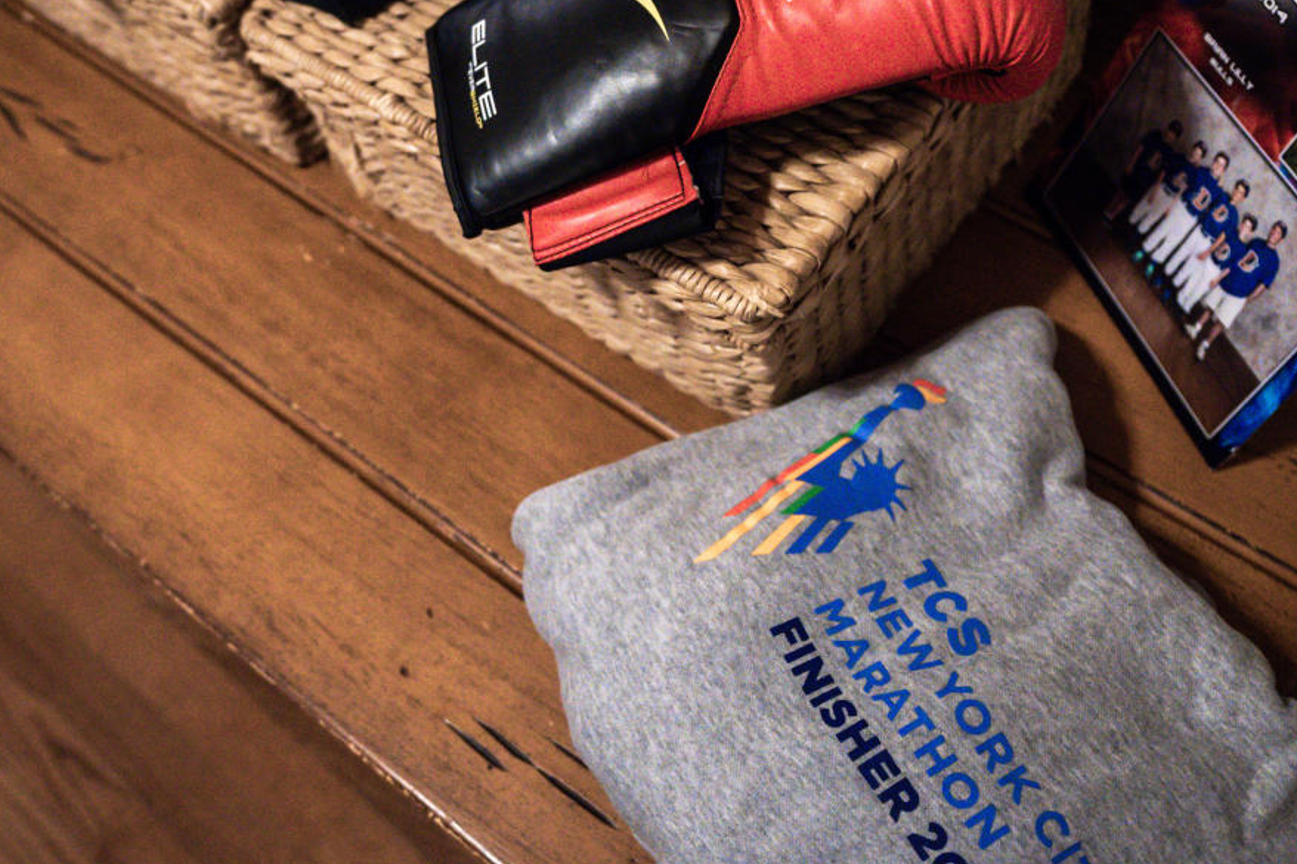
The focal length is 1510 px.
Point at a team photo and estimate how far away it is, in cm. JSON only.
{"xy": [1194, 237], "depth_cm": 71.9}
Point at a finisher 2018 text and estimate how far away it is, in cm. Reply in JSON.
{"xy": [885, 779], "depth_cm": 58.5}
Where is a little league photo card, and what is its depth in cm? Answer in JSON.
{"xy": [1287, 141], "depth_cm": 66.0}
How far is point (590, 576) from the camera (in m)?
0.652
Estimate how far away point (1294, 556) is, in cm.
72.1
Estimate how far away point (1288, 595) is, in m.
0.714
